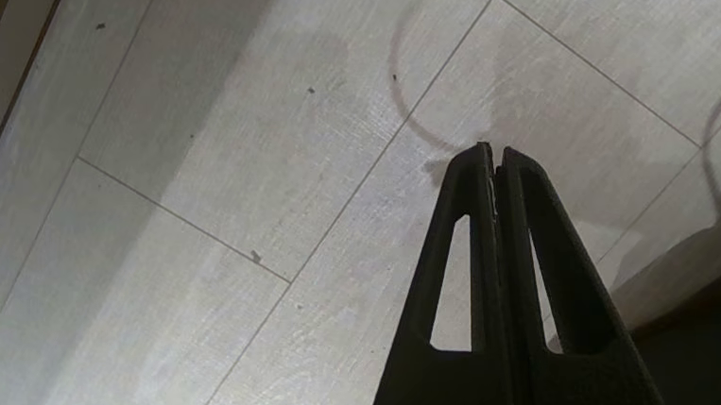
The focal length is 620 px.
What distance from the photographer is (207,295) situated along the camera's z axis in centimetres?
53.1

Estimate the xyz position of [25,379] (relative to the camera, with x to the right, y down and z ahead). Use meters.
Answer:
(-0.300, 0.160, 0.598)

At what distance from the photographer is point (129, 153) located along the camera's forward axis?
48.8 centimetres

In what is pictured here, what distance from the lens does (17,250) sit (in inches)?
21.23

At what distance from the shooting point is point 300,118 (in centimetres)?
45.8

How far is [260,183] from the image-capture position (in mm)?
482

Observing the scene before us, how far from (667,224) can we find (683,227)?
0.013 meters

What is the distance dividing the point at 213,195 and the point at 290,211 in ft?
0.198

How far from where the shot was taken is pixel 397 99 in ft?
1.450

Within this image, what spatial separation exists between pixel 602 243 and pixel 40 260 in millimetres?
456

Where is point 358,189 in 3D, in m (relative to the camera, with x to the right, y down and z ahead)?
(0.000, -0.011, 0.474)

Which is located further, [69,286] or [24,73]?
[69,286]

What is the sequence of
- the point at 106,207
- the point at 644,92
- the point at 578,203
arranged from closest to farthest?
the point at 644,92, the point at 578,203, the point at 106,207

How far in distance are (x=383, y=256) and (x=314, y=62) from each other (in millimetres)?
160

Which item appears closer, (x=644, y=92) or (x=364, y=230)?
(x=644, y=92)

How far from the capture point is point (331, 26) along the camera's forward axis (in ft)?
1.404

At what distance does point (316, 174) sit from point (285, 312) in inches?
5.08

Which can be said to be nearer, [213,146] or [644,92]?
[644,92]

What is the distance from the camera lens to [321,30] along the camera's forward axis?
0.430 meters

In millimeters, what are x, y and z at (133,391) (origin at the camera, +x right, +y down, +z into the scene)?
(-201, 170, 584)

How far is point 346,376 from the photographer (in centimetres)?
54.4

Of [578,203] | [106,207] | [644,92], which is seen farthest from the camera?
[106,207]

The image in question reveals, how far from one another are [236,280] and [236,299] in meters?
0.018
